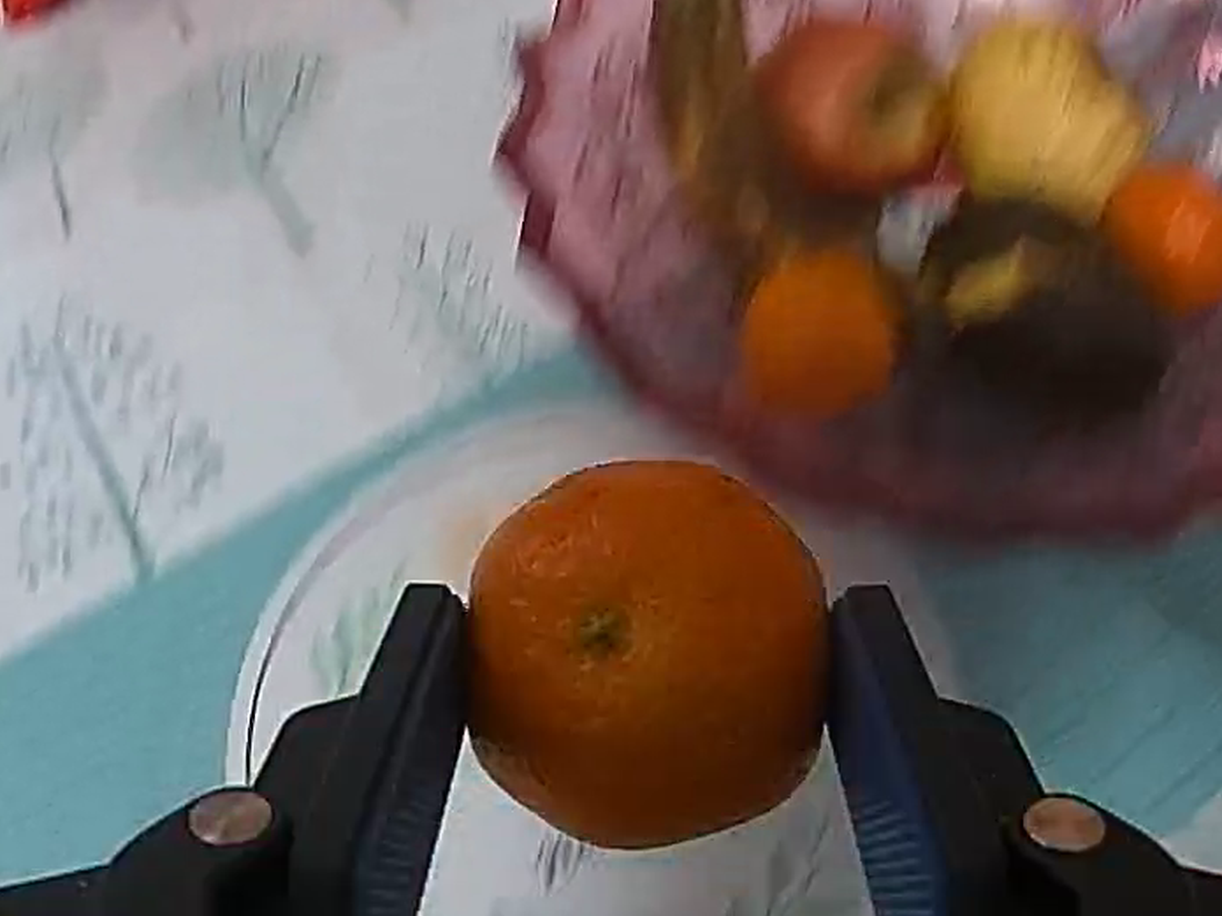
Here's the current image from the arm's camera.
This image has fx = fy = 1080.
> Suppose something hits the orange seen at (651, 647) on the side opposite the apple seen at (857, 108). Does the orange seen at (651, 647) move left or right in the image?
right
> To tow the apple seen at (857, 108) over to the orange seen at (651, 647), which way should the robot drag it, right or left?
left
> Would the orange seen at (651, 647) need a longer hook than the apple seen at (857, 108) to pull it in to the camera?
no
